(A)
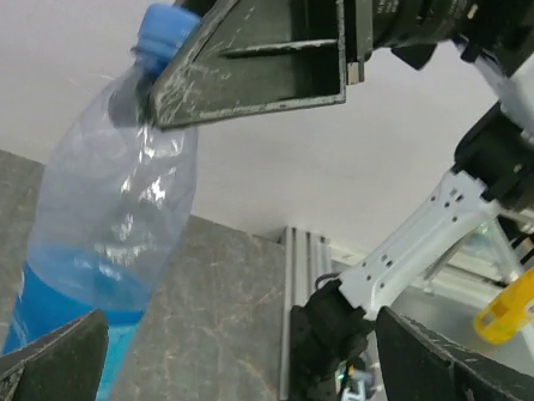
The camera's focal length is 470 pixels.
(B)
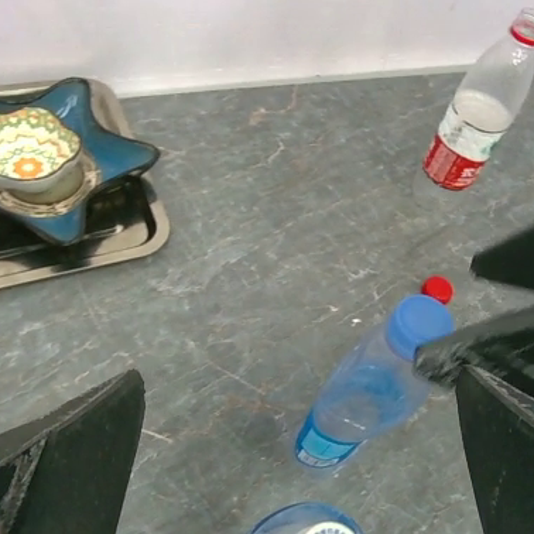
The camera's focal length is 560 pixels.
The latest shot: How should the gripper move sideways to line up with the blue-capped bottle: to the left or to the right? right
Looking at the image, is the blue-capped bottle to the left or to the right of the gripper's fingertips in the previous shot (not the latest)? left
